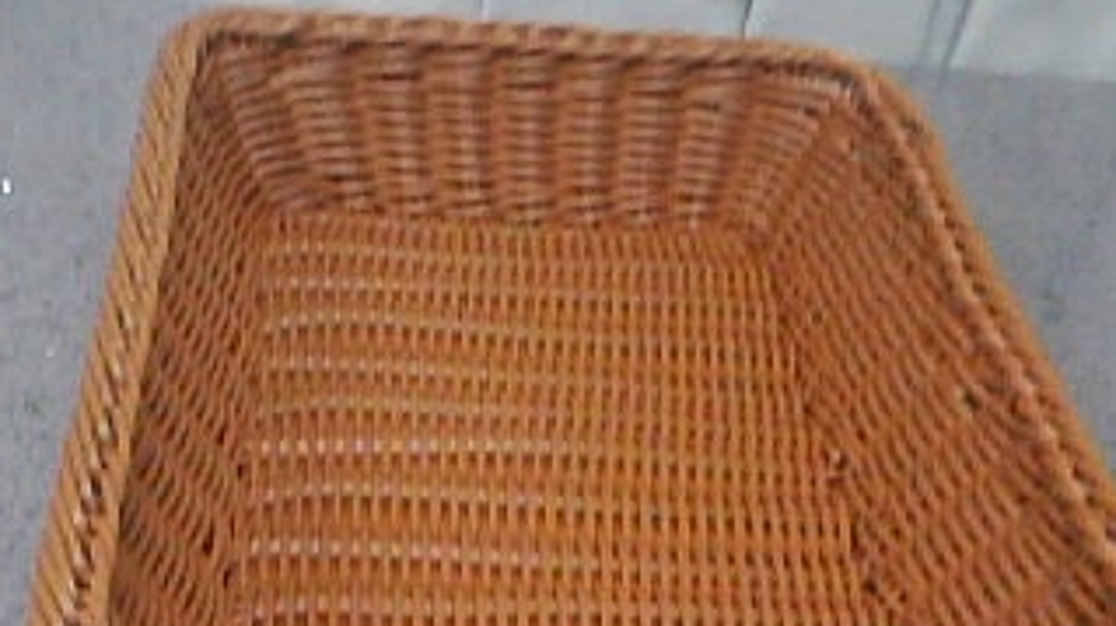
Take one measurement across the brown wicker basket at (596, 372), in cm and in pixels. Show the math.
True size ≈ 24.3 cm
Edge pixels: (71, 438), (1086, 438)
Size in the image = 1086 − 71 = 1015 px
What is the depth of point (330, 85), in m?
0.568
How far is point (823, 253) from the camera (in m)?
0.549
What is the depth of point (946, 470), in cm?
45.1
